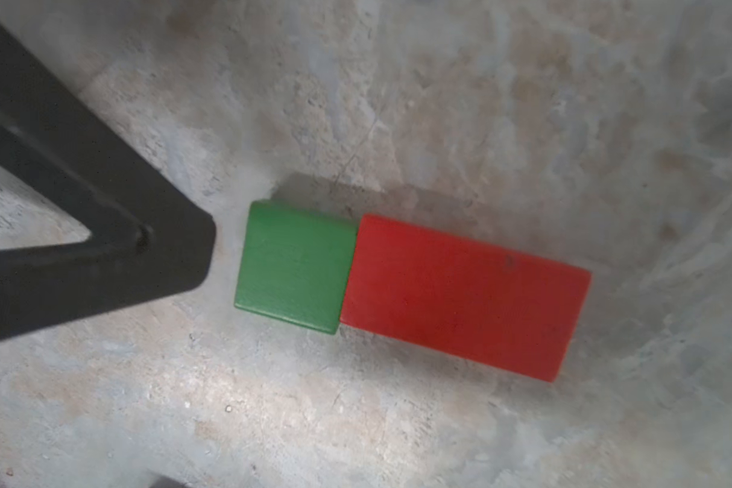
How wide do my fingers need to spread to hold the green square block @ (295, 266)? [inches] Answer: My estimate is 1.2 in.
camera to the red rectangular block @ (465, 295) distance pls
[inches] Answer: The red rectangular block @ (465, 295) sits about 4.3 in away.
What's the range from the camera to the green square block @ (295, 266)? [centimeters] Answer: About 11.4 cm.
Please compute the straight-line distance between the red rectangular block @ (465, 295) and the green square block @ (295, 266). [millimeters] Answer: Estimated: 47 mm.
